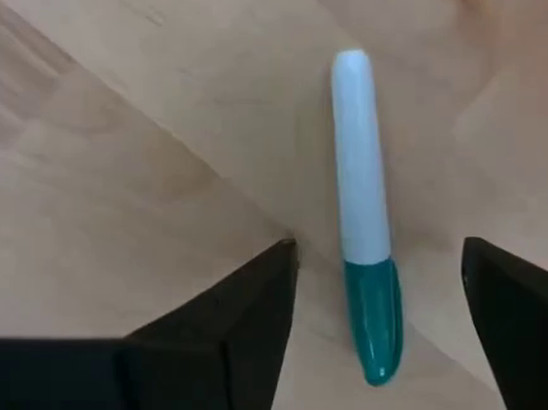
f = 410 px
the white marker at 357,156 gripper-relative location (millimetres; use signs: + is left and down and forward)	(+5, -25, +6)
